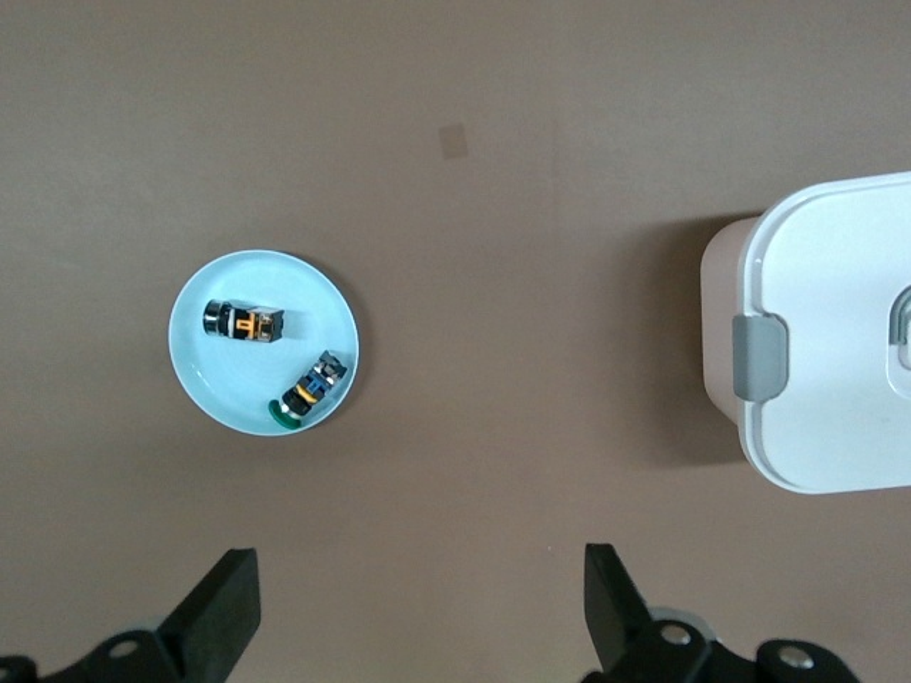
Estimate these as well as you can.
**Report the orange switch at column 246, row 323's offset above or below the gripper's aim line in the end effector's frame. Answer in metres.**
0.054 meters up

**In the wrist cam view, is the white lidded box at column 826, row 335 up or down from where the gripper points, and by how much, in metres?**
0.051 meters up

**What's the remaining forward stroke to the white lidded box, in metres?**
approximately 0.242 meters

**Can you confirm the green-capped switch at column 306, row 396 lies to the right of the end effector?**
no

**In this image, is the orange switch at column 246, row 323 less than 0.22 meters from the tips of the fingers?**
no

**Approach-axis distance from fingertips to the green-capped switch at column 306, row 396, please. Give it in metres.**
approximately 0.363 meters

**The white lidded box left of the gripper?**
no

